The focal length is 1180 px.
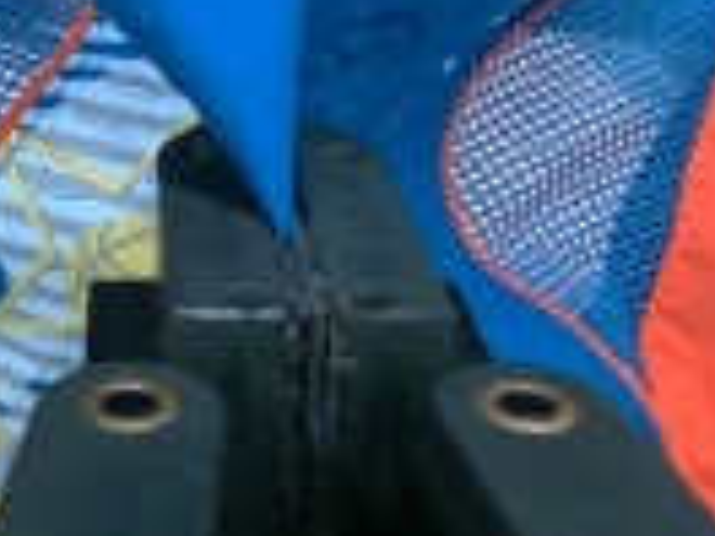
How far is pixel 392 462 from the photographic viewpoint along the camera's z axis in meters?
0.083

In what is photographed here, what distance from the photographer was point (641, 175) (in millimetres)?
144

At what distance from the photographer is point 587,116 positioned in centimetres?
14.3

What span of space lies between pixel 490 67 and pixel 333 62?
2.1 cm

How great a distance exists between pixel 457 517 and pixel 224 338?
2.0 cm

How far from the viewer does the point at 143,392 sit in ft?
0.238

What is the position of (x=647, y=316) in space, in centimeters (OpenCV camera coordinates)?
(3.2, 0.5, 14.3)

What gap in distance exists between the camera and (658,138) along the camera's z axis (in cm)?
14.4

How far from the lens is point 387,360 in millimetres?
82

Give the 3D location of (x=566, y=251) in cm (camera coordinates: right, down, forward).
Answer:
(2.3, -0.2, 14.2)

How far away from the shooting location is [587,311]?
0.462 feet

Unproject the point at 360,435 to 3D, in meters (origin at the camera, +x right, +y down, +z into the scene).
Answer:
(0.000, 0.011, 0.083)

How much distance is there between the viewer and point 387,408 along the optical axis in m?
0.082

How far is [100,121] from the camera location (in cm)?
12.5

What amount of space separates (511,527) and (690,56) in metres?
0.094
